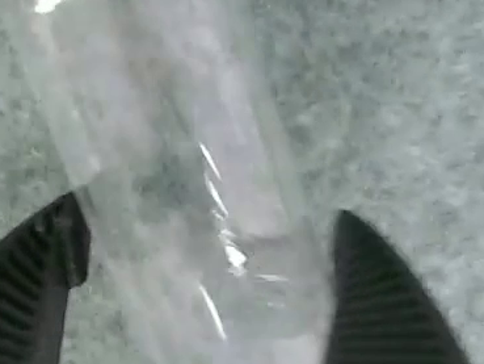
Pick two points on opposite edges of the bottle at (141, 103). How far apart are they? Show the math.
True size ≈ 4.9 cm
Opposite edges: (53, 133), (255, 66)
Apparent size = √((255 − 53)² + (133 − 66)²) = 213 px
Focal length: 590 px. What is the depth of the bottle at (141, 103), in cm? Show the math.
Depth = focal length × true size ÷ apparent size = 590 × 4.9 ÷ 213 = 13.6 cm
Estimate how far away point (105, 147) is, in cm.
13.0
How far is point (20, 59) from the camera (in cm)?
13.4
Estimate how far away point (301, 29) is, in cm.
13.4
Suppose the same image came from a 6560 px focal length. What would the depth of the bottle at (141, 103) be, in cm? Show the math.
Depth = focal length × true size ÷ apparent size = 6560 × 4.9 ÷ 213 = 150.9 cm
